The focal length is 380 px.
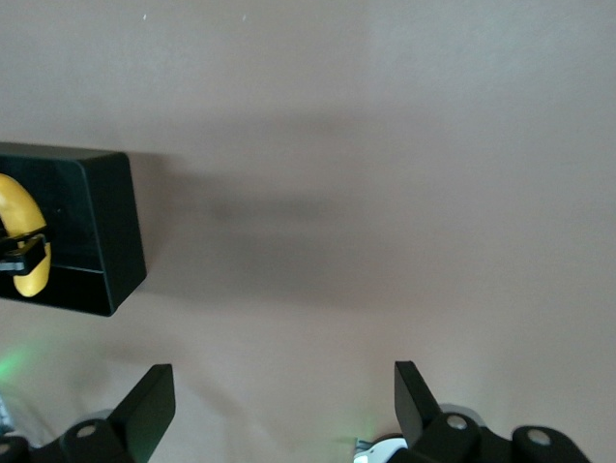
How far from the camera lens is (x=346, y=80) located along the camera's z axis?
1.524 ft

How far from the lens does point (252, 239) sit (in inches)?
22.97

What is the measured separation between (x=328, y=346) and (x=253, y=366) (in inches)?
6.18

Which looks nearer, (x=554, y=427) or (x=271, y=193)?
(x=271, y=193)

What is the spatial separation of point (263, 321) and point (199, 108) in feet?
1.163

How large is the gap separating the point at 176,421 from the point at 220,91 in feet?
2.268

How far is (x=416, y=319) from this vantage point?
22.42 inches

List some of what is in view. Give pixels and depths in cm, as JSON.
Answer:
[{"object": "banana", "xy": [17, 206], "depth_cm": 50.7}, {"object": "box", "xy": [104, 231], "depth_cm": 52.8}]

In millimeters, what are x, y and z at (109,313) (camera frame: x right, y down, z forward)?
(-307, 127, 578)

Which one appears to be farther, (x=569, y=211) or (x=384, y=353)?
(x=384, y=353)

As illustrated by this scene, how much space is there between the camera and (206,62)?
496mm

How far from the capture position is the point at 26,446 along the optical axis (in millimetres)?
103

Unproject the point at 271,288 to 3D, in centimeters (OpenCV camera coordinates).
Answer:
(-6.0, 9.2, 61.0)

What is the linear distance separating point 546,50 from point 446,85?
107mm

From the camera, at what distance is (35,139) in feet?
1.993

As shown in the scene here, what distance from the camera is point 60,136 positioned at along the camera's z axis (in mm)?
593

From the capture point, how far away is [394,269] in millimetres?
547

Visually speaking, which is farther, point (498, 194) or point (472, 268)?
point (472, 268)
